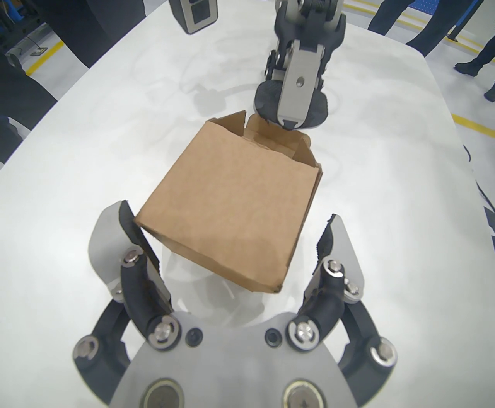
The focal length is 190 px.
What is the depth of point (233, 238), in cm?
9.0
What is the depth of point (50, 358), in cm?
12.0
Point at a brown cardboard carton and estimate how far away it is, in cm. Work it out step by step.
Pixel: (231, 206)
Opposite edges: (175, 162), (302, 224)
Size in pixels = √((302 − 175)² + (224 − 162)²) = 141 px
Real size ≈ 7.7 cm
Depth = focal length × real size / size in pixels = 190 × 7.7 / 141 = 10.4 cm
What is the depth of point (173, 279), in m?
0.153
